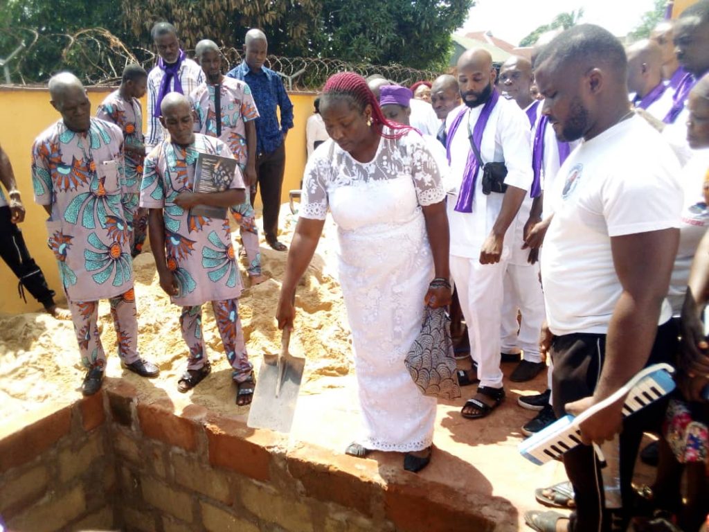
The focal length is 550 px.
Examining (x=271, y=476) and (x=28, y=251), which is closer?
(x=271, y=476)

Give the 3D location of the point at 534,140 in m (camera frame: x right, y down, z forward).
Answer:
(1.11, -0.77, 3.38)

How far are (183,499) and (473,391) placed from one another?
1.99 metres

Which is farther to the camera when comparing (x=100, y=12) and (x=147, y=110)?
(x=100, y=12)

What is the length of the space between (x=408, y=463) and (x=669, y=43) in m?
2.74

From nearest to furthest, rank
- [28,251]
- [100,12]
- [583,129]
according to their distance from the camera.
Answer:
1. [583,129]
2. [28,251]
3. [100,12]

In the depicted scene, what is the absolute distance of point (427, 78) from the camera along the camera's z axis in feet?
37.6

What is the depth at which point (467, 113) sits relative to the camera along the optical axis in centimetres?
322

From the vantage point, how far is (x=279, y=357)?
2.79 metres

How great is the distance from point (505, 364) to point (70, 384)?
9.83ft

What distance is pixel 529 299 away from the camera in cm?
351

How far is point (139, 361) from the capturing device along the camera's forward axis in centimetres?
377

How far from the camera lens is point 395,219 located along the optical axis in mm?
2400

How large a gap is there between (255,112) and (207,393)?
2.31 meters

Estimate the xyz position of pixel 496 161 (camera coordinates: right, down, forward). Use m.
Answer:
(0.78, -0.58, 3.03)

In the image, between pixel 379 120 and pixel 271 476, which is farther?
pixel 271 476

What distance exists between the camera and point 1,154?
4055mm

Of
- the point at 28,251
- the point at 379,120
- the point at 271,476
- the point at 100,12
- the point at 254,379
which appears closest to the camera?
the point at 379,120

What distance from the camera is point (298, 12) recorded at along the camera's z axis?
11.7 metres

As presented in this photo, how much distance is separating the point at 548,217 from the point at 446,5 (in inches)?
488

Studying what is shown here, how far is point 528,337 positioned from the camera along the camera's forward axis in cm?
358

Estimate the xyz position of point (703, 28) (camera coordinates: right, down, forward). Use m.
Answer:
(1.49, -1.01, 2.36)

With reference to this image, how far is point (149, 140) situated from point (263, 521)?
311cm
